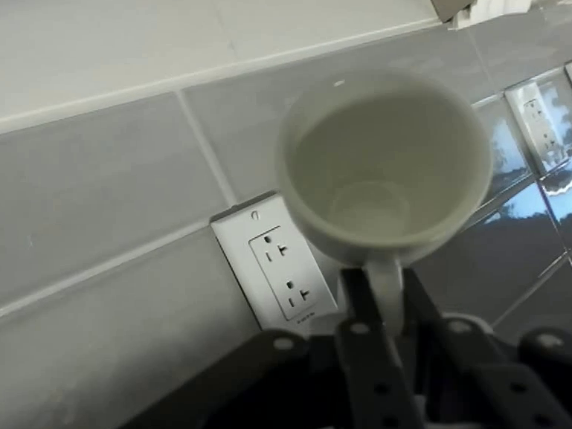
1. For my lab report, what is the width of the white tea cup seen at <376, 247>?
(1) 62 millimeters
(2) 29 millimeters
1
